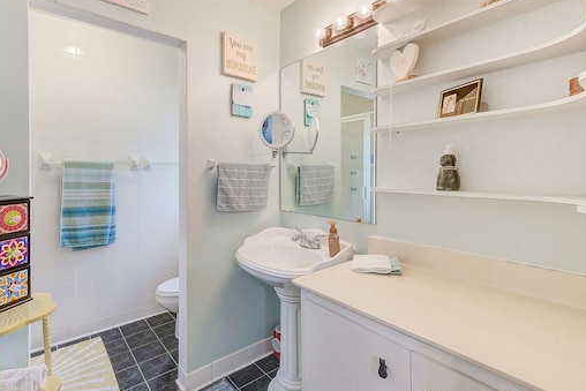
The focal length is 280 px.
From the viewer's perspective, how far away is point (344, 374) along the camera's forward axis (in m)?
1.05

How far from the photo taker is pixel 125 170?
7.16 feet

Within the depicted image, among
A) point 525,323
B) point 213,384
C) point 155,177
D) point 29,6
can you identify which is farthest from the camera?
point 155,177

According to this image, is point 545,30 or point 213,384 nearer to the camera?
point 545,30

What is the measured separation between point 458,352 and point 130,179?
7.79ft

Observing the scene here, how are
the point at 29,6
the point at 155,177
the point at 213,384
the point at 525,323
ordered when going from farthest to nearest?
the point at 155,177, the point at 213,384, the point at 29,6, the point at 525,323

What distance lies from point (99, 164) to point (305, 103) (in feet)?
5.34

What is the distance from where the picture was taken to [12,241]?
918 millimetres

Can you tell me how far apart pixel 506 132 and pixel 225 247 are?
4.98 feet

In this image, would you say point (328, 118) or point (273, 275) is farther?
point (328, 118)

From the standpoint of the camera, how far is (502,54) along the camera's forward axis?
1.13m

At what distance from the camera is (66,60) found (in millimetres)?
1866

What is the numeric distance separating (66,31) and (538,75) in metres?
2.79

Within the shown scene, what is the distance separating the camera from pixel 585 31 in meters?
0.86

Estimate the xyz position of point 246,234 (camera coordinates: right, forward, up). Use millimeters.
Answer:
(-334, 1880, -260)

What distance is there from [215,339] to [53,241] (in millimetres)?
1404

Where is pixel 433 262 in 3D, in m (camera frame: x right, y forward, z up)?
(0.62, 1.34, -0.30)

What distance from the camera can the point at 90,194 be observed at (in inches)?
77.8

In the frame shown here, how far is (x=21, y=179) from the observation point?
1047mm

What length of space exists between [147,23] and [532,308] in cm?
205

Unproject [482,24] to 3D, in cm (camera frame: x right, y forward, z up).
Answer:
(75, 117, 69)

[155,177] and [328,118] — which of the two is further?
[155,177]

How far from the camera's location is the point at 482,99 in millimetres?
1193
